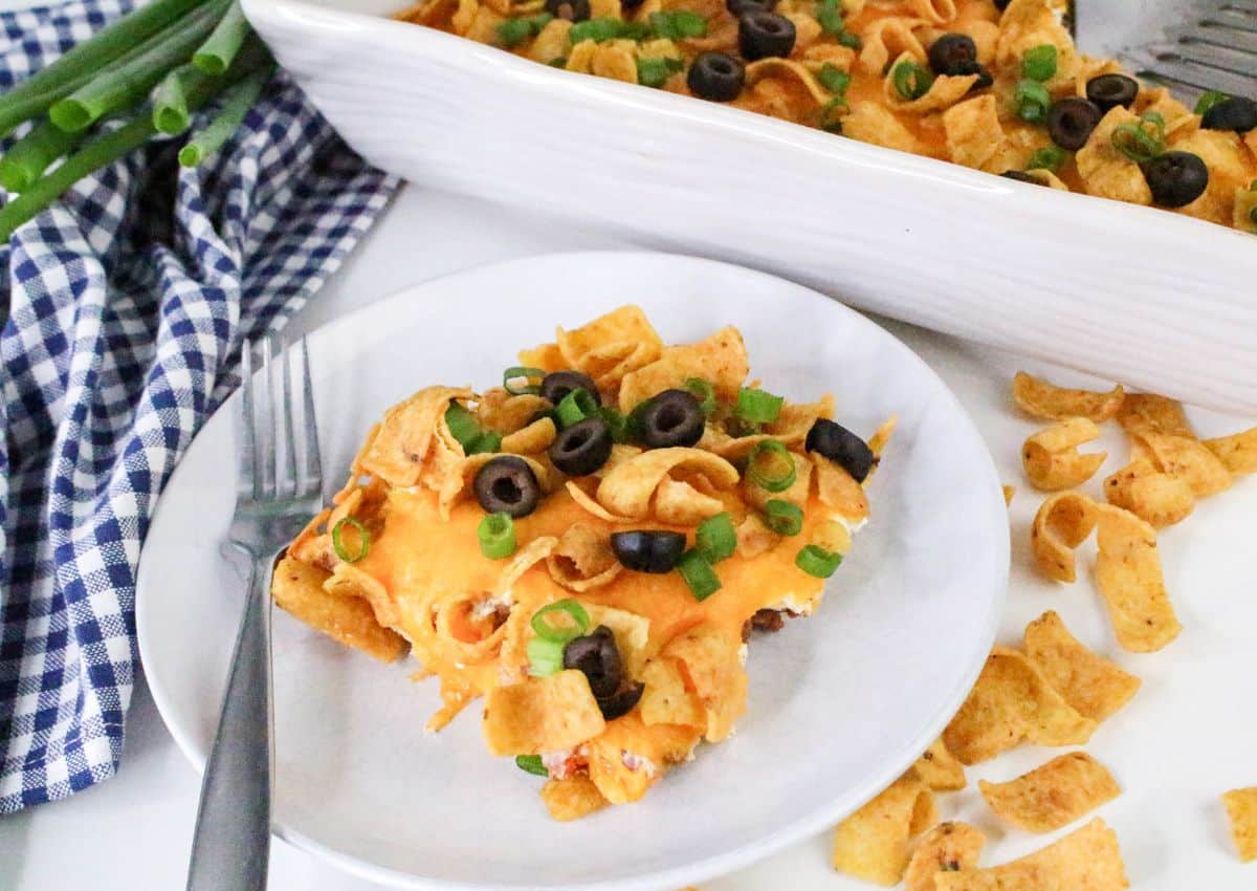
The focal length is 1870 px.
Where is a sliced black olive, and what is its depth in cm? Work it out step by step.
Position in the image: (648, 550)
Endpoints: (611, 547), (684, 551)
Apparent size = √((684 - 611)² + (551 - 547)²) = 73 px
Real size ≈ 1.7 cm
Distance from the camera = focal length · real size / apparent size = 1870 · 1.7 / 73 = 43.5 cm
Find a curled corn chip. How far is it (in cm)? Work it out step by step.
Position in the image: (1012, 711)
Endpoints: (951, 719), (1094, 721)
Apparent size = √((1094 - 951)² + (721 - 719)²) = 143 px
Real size ≈ 3.4 cm
Distance from the camera = focal length · real size / apparent size = 1870 · 3.4 / 143 = 44.5 cm
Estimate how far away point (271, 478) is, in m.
0.502
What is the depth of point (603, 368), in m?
0.507
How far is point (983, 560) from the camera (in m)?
0.460
